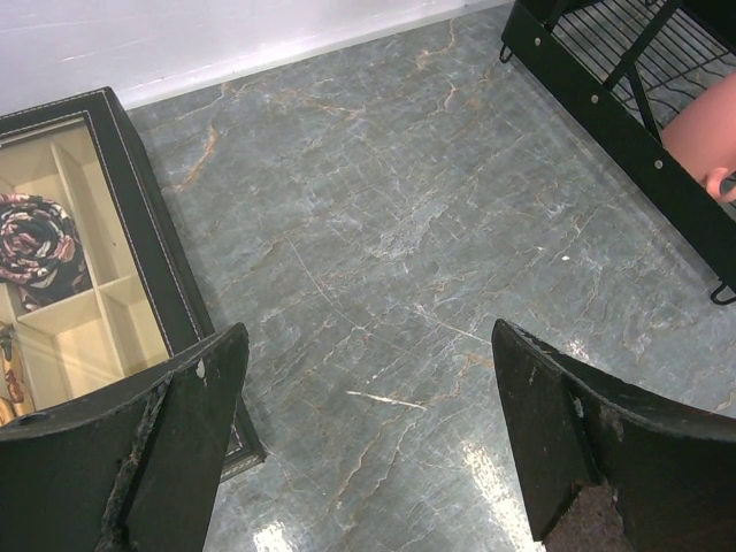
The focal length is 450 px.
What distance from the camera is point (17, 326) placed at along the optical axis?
1.057 ft

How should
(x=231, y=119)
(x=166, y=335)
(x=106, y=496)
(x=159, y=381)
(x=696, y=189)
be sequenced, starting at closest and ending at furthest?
1. (x=106, y=496)
2. (x=159, y=381)
3. (x=166, y=335)
4. (x=696, y=189)
5. (x=231, y=119)

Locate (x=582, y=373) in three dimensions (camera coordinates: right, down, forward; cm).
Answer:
(4.5, 2.1, 9.8)

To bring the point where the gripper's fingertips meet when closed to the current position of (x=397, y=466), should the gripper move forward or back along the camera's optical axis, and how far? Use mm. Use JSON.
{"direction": "forward", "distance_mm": 211}

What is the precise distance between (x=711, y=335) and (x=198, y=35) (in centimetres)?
60.5

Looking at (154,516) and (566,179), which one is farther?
(566,179)

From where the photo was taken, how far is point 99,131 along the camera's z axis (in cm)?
36.8

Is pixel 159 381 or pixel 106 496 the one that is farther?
pixel 159 381

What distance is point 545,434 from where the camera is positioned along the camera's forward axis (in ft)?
0.338

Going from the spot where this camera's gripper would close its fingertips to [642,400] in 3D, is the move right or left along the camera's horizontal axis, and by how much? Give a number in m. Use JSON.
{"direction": "right", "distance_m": 0.051}

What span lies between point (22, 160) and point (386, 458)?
0.386 m

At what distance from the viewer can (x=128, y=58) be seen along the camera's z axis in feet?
1.506

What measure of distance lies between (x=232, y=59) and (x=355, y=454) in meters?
0.448

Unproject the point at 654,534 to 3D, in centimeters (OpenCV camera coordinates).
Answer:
(4.2, 3.9, 6.7)

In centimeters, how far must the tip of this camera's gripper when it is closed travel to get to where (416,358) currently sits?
25.7

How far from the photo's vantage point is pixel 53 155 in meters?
0.375

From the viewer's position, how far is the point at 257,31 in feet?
1.656

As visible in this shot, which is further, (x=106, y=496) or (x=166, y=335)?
(x=166, y=335)

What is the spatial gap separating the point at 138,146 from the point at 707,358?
569 millimetres

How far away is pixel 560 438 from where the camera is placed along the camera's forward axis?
95mm

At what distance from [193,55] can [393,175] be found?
0.258m

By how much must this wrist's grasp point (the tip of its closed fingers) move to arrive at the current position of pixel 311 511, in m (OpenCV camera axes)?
(-0.047, 0.159, 0.192)

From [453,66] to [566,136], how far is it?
6.32 inches

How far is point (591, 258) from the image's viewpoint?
0.457 metres

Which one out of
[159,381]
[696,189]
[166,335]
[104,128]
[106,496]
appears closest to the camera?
[106,496]

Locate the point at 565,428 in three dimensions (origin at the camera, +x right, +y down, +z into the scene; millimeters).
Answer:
(39, 31, 93)

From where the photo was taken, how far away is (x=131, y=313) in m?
0.369
